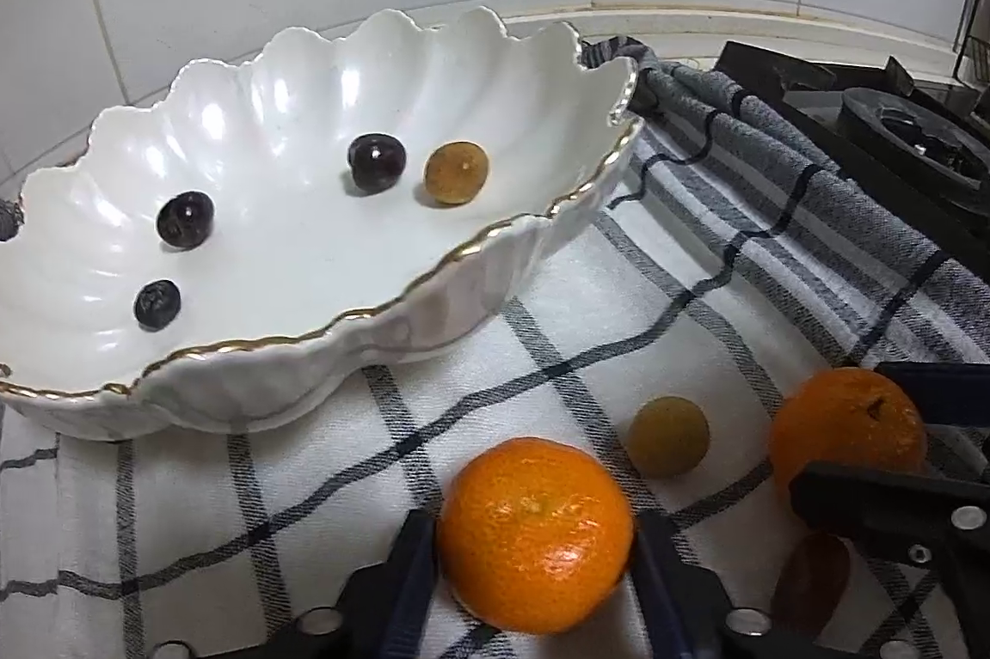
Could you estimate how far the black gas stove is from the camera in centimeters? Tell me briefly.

Maybe 20 centimeters.

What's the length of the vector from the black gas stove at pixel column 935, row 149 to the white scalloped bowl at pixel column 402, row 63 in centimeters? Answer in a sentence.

My estimate is 30 centimeters.

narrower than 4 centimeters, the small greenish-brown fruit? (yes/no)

yes

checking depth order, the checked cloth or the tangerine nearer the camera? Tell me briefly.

the tangerine

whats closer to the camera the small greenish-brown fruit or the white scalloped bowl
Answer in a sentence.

The small greenish-brown fruit is closer.

